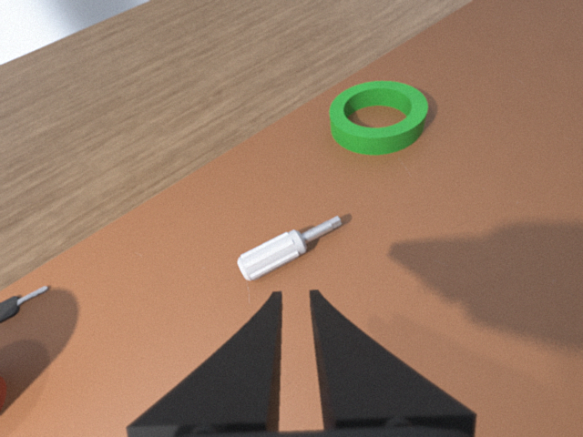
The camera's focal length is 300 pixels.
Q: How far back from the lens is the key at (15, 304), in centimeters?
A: roughly 29.7 centimeters
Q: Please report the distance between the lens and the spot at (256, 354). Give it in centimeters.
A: roughly 8.5 centimeters
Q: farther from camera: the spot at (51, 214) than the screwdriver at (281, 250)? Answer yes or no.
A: yes
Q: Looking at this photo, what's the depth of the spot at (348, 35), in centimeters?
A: roughly 222.8 centimeters
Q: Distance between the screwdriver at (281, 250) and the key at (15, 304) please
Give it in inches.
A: roughly 10.6 inches
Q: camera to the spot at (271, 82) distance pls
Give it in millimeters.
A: roughly 2015 millimeters
